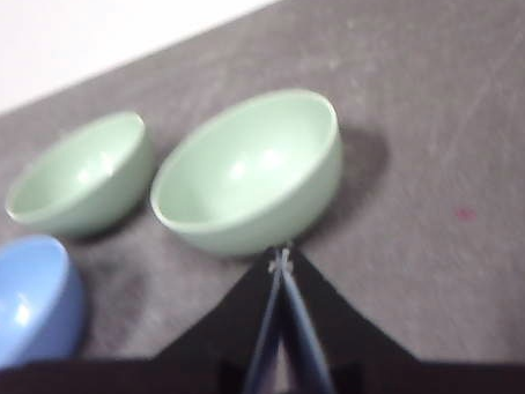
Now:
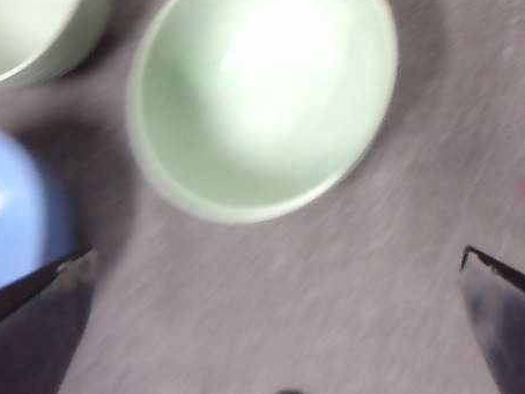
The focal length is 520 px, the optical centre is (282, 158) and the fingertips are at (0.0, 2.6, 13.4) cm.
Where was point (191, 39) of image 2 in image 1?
[200, 174]
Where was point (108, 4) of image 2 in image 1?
[144, 179]
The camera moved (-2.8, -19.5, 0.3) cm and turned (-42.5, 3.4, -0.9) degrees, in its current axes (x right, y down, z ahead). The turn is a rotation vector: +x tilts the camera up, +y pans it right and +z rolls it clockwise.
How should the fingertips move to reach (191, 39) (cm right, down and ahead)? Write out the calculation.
Same point in image 1: (200, 174)
Lens distortion: small
With the camera's turn undone = (200, 174) rotated by (42.5, -3.4, 0.9) degrees = (138, -296)
Disparity in y = -296 - 39 = -335 px
Pixels from centre = -296 - 158 = -454 px
Depth = (focal length · move down - pixels from centre · move ahead) / disparity = (520 · (-19.5) - (-454) · 0.3) / (-335) = (-10140 - (-136.2)) / (-335) = -10003.8 / (-335) = 29.9 cm
Right of the camera = (x - centre x) · depth / focal length = (191 - 282) · 29.9 / 520 = -5.2 cm
Down from the camera = (y - centre y) · depth / focal length = (39 - 158) · 29.9 / 520 = -6.8 cm
Offset = (right, down, depth) - fingertips = (-5.2, -6.8, 29.9) - (0.0, 2.6, 13.4) = (-5.2, -9.4, 16.5) cm
Between the fingers? no
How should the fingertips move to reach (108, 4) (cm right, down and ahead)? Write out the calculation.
Same point in image 1: (144, 179)
Lens distortion: small
With the camera's turn undone = (144, 179) rotated by (42.5, -3.4, 0.9) degrees = (63, -290)
Disparity in y = -290 - 4 = -294 px
Pixels from centre = -290 - 158 = -448 px
Depth = (focal length · move down - pixels from centre · move ahead) / disparity = (520 · (-19.5) - (-448) · 0.3) / (-294) = (-10140 - (-134.4)) / (-294) = -10005.6 / (-294) = 34.0 cm
Right of the camera = (x - centre x) · depth / focal length = (108 - 282) · 34.0 / 520 = -11.4 cm
Down from the camera = (y - centre y) · depth / focal length = (4 - 158) · 34.0 / 520 = -10.1 cm
Offset = (right, down, depth) - fingertips = (-11.4, -10.1, 34.0) - (0.0, 2.6, 13.4) = (-11.4, -12.7, 20.6) cm
Between the fingers? no
